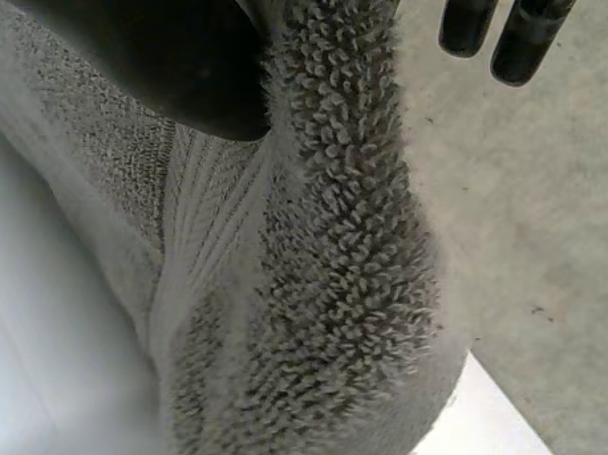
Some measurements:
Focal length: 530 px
How far is point column 544, row 435 located from point column 560, row 135? (Unit: metres)
Answer: 0.381
Give me the depth of point column 544, row 435. (Unit: metres)
Answer: 0.677
At what distance from the camera does point column 550, row 228 appear? (Unit: metres)
Answer: 0.647
